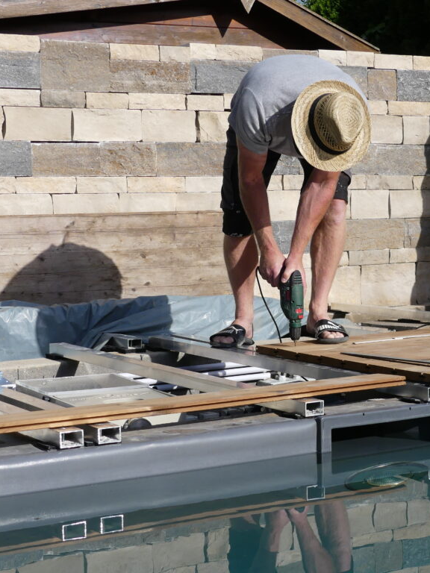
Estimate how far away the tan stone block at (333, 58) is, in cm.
737.1
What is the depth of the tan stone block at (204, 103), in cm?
694.9
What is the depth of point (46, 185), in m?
6.41
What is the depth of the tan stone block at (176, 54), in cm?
680.9
